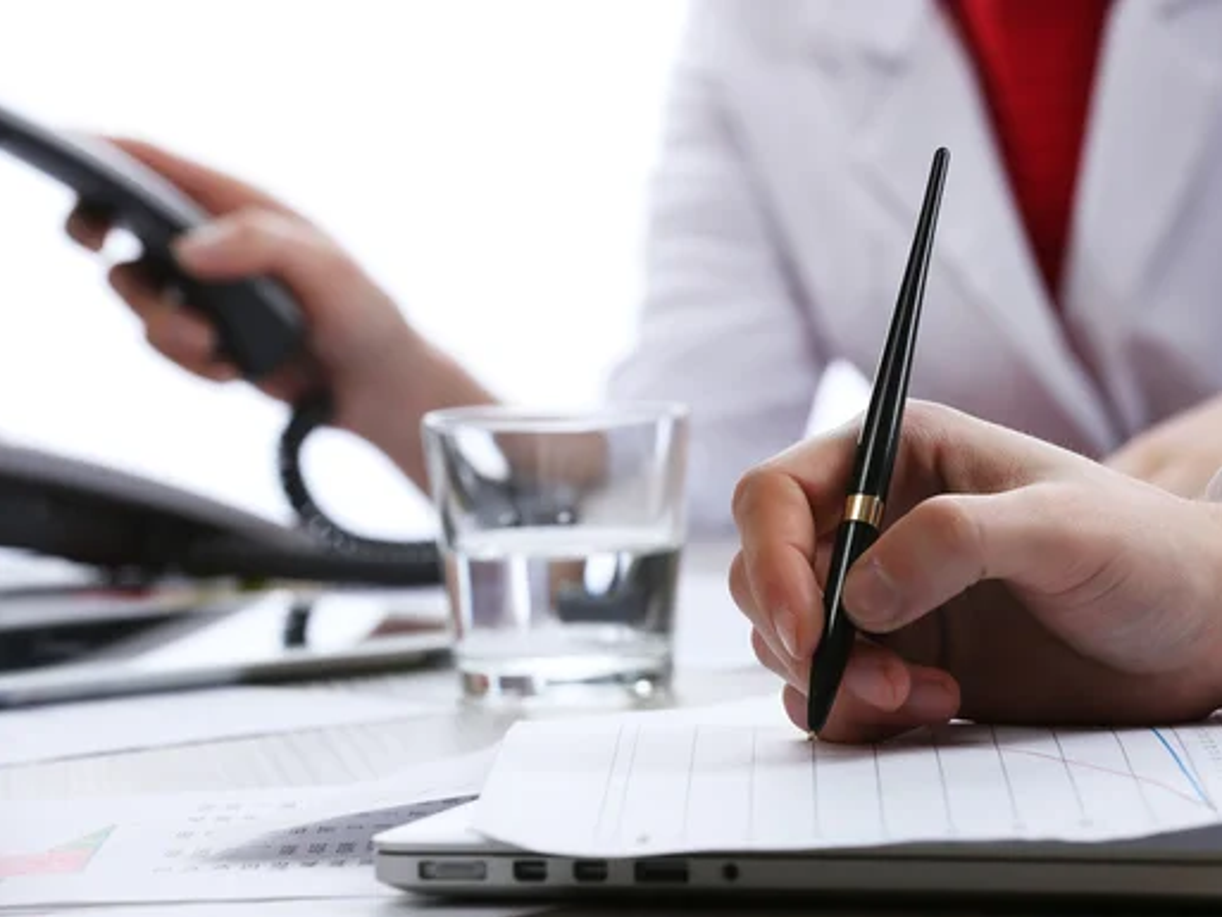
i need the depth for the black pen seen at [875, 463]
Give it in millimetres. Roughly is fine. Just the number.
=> 649
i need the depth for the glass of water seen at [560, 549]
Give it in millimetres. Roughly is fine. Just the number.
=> 839
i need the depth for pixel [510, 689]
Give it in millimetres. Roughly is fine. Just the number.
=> 841
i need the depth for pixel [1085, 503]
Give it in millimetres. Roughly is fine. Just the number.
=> 638
